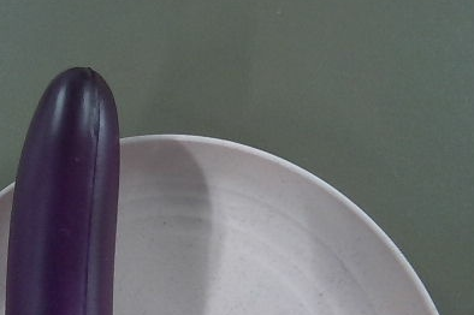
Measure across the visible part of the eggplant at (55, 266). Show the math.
Physical span ≈ 3.8 cm
Opposite edges: (7, 265), (112, 268)
Span in pixels = sqrt((112 - 7)^2 + (268 - 265)^2) = 105 px
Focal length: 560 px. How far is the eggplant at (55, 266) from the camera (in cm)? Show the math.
Distance = focal length * physical span / span in pixels = 560 * 3.8 / 105 = 20.3 cm
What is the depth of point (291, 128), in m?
0.269
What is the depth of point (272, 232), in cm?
25.0
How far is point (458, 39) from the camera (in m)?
0.270
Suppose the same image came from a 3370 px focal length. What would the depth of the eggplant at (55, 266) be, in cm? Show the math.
Distance = focal length * physical span / span in pixels = 3370 * 3.8 / 105 = 122.0 cm
